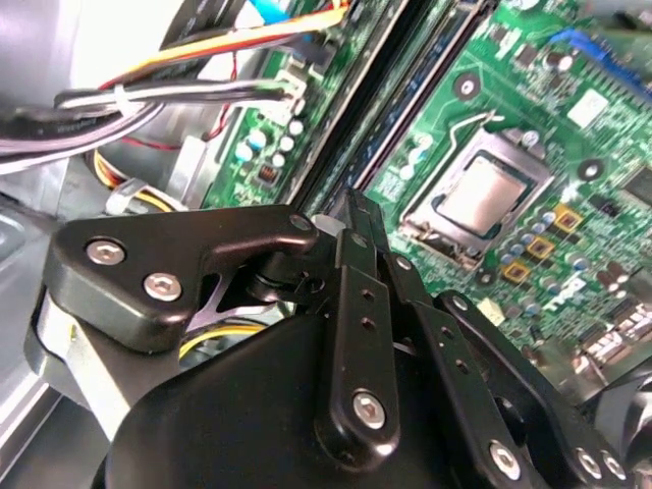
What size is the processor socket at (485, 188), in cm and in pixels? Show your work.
True span ≈ 6.6 cm
Edge pixels: (428, 246), (525, 149)
Span in pixels = √((525 - 428)² + (246 - 149)²) = 137 px
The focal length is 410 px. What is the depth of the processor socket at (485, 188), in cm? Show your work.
Depth = focal length · true span / span in pixels = 410 · 6.6 / 137 = 19.8 cm
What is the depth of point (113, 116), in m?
0.140
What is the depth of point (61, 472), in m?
0.187
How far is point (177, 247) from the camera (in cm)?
8.6
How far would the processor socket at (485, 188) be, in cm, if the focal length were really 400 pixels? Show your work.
Depth = focal length · true span / span in pixels = 400 · 6.6 / 137 = 19.3 cm
